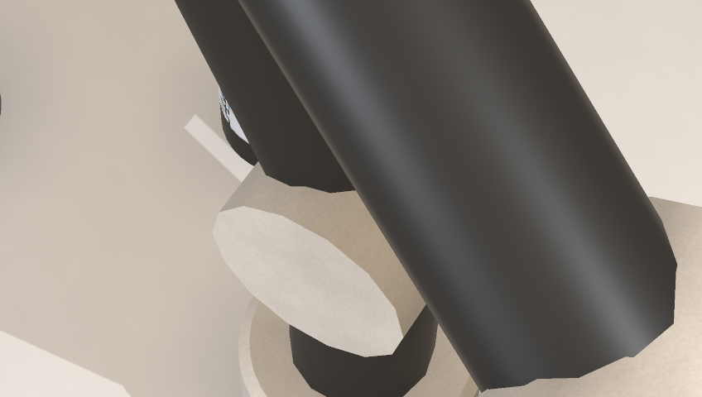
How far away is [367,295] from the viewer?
0.501 m

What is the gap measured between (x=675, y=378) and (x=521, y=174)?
5.0cm

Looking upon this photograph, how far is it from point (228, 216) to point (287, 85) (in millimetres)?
60

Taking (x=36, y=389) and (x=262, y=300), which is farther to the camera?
(x=36, y=389)

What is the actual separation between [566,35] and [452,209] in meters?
0.398

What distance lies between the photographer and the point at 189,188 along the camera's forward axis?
689mm

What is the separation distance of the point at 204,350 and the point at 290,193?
0.170 meters

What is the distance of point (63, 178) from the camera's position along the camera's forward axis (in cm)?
69.0

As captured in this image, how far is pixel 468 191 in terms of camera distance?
0.343 metres

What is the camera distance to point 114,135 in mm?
701

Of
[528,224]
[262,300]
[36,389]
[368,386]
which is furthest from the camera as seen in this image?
[36,389]

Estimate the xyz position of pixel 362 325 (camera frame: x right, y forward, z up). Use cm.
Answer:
(0.3, 51.8, -3.7)

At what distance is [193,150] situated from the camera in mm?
698

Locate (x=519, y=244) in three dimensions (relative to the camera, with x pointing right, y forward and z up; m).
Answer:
(0.033, 0.344, -0.009)

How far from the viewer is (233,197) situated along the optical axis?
0.514m

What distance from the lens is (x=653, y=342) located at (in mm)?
348

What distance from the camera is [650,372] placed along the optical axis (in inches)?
13.59

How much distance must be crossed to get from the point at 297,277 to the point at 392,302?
0.115 feet

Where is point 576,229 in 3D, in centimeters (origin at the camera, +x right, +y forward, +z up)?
(4.4, 34.5, -0.6)

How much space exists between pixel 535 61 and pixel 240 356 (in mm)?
291

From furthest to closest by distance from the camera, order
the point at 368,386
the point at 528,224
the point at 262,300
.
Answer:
1. the point at 368,386
2. the point at 262,300
3. the point at 528,224

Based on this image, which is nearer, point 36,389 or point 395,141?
point 395,141
